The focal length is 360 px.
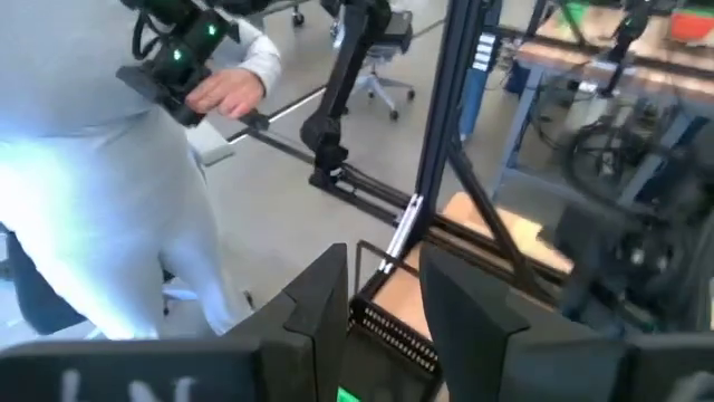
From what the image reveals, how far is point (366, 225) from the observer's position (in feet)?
6.009

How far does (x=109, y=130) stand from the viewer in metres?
0.487

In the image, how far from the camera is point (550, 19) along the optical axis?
1891 mm

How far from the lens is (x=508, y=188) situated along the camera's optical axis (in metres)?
1.914

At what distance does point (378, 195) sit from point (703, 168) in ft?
1.905

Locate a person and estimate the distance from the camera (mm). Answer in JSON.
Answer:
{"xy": [102, 179], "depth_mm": 519}

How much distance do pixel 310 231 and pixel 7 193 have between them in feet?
4.423

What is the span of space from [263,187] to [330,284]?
2.032 metres

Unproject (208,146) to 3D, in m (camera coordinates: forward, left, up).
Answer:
(0.943, 0.395, 0.139)

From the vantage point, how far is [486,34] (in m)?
1.796

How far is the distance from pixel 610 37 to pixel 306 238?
5.638 ft

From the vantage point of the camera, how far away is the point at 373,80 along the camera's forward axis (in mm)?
2908

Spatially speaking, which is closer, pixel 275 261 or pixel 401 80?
pixel 275 261

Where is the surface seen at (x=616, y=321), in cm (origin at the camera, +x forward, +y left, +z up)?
(26.7, -19.7, -9.3)

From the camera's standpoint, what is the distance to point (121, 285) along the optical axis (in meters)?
0.664

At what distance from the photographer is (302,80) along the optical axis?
3.060 m

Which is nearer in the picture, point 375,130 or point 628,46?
point 628,46

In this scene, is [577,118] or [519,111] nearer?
[519,111]
